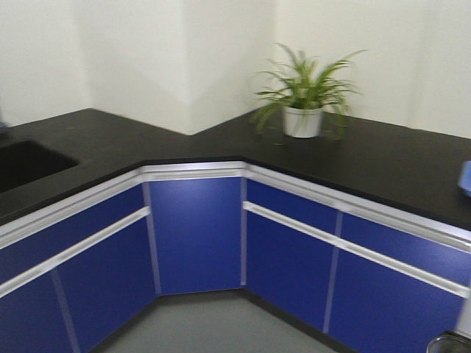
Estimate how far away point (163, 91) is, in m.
1.530
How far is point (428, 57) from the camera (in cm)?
150.1
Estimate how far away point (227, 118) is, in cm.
172.2
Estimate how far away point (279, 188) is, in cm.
133.1
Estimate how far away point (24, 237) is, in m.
1.074
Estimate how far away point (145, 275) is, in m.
1.535
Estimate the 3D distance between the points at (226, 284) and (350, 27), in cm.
130.9
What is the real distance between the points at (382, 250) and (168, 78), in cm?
104.2
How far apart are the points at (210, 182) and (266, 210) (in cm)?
24.6
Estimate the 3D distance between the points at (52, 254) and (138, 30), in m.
0.943
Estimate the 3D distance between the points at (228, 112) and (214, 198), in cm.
48.5
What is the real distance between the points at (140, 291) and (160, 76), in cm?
91.6
